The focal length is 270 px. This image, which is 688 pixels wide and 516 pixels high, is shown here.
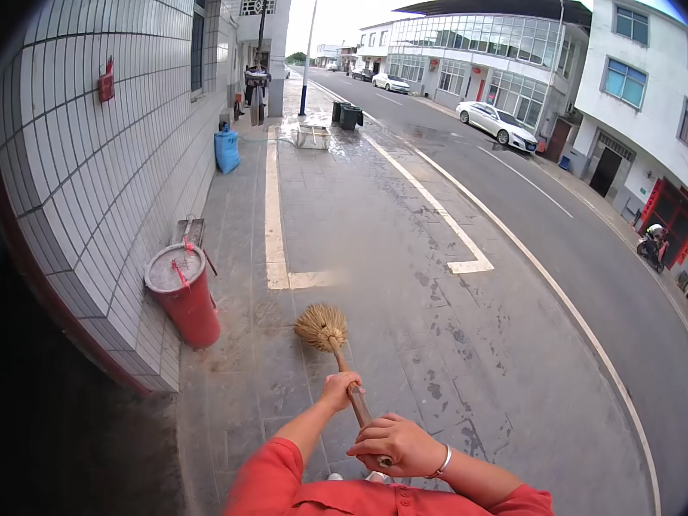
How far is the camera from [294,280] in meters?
2.040

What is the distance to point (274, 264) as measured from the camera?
83.98 inches

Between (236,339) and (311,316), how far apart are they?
54.0 cm

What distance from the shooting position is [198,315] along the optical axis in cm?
125.9

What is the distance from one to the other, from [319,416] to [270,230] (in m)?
2.186

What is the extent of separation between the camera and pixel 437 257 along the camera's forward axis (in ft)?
8.295

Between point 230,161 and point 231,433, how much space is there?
10.775ft

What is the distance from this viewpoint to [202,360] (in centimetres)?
142.5

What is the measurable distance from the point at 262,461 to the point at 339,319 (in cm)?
122.4

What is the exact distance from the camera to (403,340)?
1.768 m

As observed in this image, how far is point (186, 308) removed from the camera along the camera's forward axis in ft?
3.856

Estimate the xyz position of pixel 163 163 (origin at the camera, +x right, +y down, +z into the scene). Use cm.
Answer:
(-121.5, -63.4, 139.6)

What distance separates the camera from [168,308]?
1149 mm

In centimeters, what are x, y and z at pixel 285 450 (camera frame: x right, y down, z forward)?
(-10.2, 31.7, 34.6)

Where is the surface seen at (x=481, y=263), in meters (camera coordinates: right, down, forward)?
(1.499, 0.053, 2.624)

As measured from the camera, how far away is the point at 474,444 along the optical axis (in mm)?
1197
